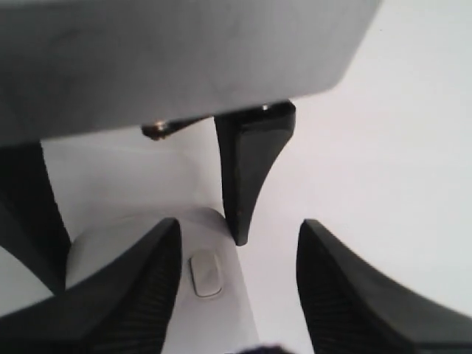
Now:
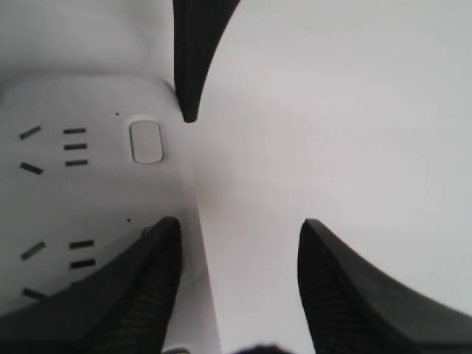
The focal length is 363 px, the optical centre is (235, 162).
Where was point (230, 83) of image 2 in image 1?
[271, 195]
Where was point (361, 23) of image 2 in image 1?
[387, 120]
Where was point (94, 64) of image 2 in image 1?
[150, 194]
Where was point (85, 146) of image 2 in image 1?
hidden
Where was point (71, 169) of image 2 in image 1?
hidden
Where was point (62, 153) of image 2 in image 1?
hidden
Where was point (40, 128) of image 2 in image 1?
hidden
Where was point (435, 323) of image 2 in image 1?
on the gripper
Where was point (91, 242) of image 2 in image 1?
out of view
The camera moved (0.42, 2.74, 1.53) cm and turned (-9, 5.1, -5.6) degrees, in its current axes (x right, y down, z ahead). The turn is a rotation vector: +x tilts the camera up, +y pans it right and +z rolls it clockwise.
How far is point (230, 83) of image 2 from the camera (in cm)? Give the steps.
Same point in image 1: (271, 195)
Lens distortion: small
Without the rotation = (271, 195) rotated by (9, -5.1, 5.6) degrees = (238, 140)
Disparity in y = 140 - 83 = 57 px
Pixels from centre = 140 - 162 = -22 px
Depth = (focal length · move down - pixels from centre · move ahead) / disparity = (363 · 2.74 - (-22) · 1.53) / 57 = (994.62 - (-33.66)) / 57 = 1028.28 / 57 = 18.0 cm
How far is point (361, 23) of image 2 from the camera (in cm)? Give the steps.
Same point in image 1: (387, 120)
Lens distortion: small
Without the rotation = (387, 120) rotated by (9, -5.1, 5.6) degrees = (360, 77)
Disparity in y = 77 - 23 = 54 px
Pixels from centre = 77 - 162 = -85 px
Depth = (focal length · move down - pixels from centre · move ahead) / disparity = (363 · 2.74 - (-85) · 1.53) / 54 = (994.62 - (-130.05)) / 54 = 1124.67 / 54 = 20.8 cm
